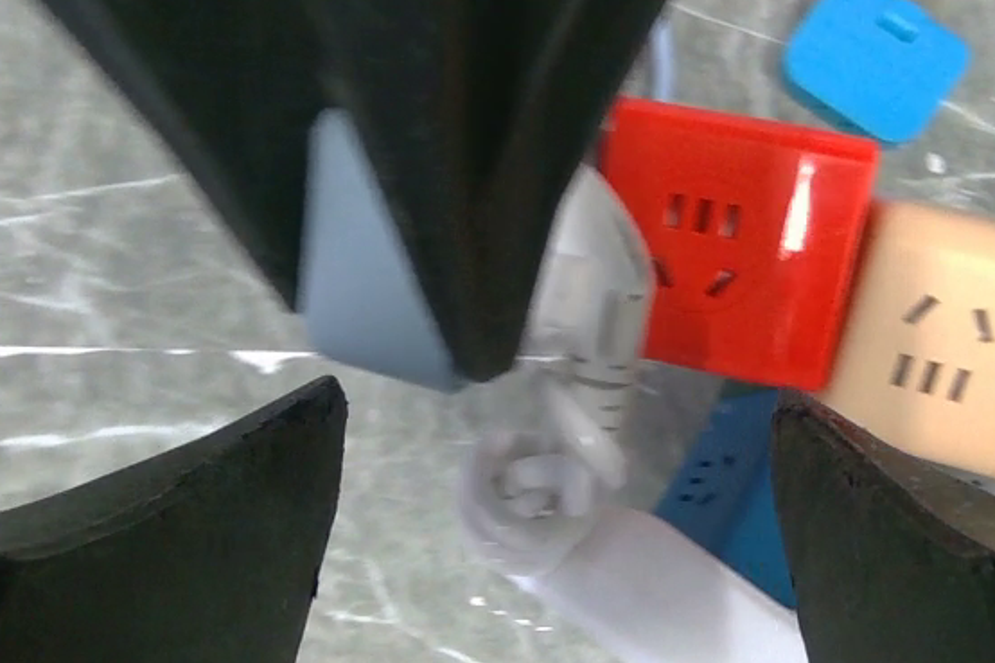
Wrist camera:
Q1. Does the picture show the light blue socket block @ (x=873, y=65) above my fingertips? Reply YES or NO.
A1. YES

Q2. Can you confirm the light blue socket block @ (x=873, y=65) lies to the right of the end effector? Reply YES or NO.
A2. YES

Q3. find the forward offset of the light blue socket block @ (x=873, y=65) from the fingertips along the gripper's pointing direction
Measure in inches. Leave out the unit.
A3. 7.6

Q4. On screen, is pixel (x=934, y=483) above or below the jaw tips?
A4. below

